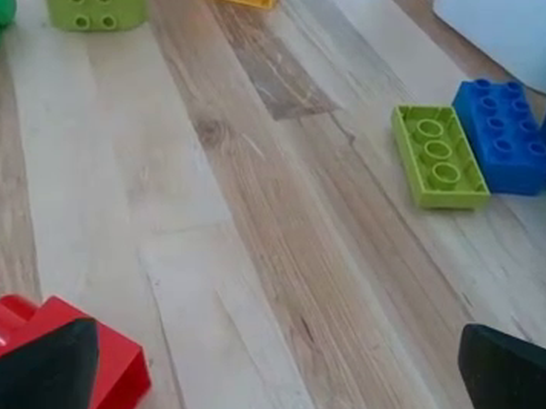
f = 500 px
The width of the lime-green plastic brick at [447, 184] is 0.035 m.
